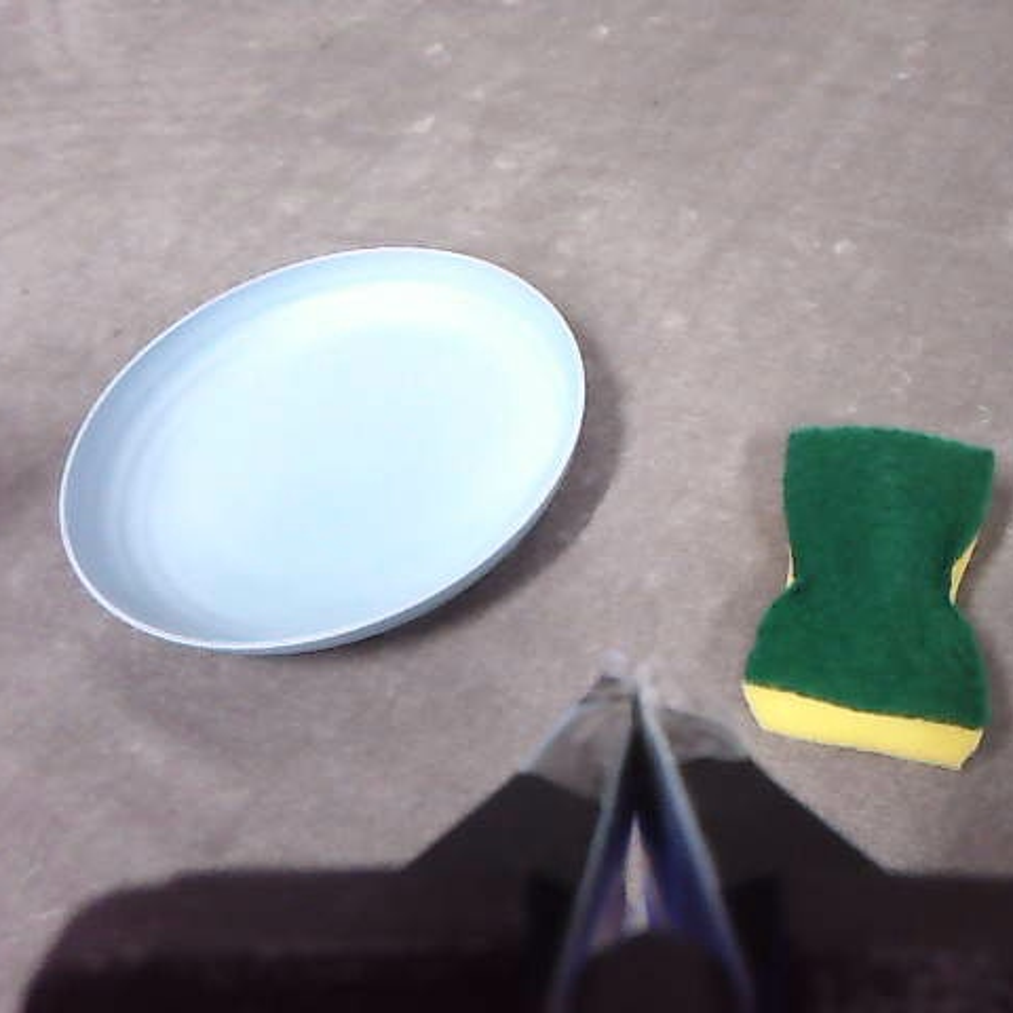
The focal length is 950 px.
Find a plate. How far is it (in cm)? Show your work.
Pixel: (328, 444)
Endpoints: (65, 549), (581, 356)
Apparent size = sqrt((581 - 65)^2 + (549 - 356)^2) = 551 px
Real size ≈ 20.2 cm
Depth = focal length * real size / apparent size = 950 * 20.2 / 551 = 34.8 cm
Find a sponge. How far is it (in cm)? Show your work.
Pixel: (874, 594)
Endpoints: (857, 749), (916, 434)
Apparent size = sqrt((916 - 857)^2 + (749 - 434)^2) = 320 px
Real size ≈ 10.3 cm
Depth = focal length * real size / apparent size = 950 * 10.3 / 320 = 30.6 cm
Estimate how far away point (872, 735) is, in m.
0.273
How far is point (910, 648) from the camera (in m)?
0.270
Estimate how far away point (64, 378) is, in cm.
43.6
